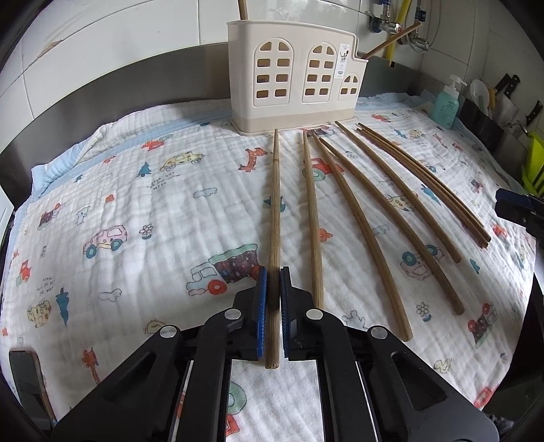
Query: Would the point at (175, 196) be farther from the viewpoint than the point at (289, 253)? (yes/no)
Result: yes
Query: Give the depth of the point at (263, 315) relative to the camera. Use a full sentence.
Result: The camera is separated from the point at (263, 315) by 8.0 cm.
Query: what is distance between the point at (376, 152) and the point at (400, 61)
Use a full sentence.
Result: The vector from the point at (376, 152) to the point at (400, 61) has a length of 44.9 cm.
